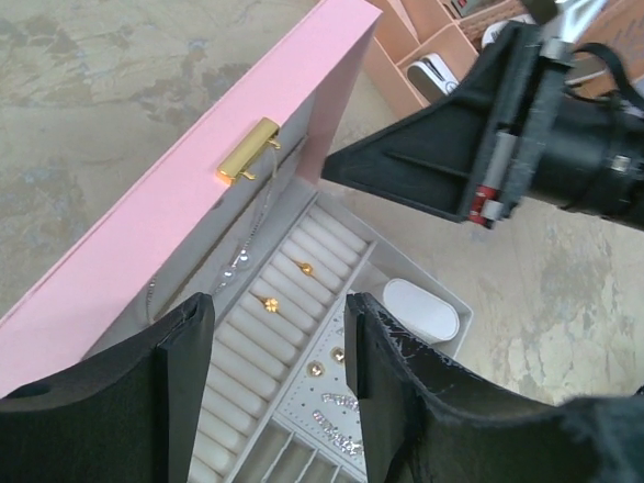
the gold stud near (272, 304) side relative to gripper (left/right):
Left
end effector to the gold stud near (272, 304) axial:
4 in
